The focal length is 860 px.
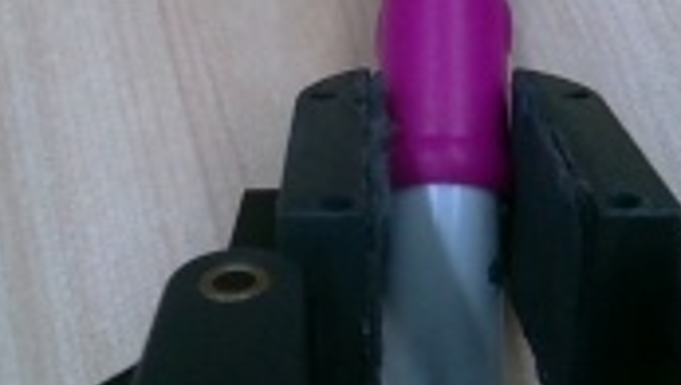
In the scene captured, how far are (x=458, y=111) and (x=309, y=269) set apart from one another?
2.7 cm

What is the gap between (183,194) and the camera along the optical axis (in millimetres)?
115

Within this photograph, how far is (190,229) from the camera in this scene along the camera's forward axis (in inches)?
4.46

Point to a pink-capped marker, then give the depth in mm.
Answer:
(442, 5), 92 mm

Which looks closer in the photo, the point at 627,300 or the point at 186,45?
the point at 627,300

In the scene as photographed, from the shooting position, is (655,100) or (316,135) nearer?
(316,135)

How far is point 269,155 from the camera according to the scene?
0.379 ft

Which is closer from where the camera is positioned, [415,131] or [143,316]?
[415,131]

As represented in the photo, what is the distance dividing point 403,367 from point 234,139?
0.046m

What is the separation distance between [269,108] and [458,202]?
40mm

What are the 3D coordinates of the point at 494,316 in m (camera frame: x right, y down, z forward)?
(0.015, 0.012, 0.086)

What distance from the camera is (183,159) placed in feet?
0.380

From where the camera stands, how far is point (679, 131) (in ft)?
0.376

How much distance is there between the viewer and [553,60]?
0.387ft

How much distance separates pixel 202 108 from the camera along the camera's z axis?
0.118m

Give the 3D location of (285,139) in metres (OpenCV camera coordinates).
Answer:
(-0.007, -0.007, 0.116)

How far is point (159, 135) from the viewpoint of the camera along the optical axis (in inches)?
4.61
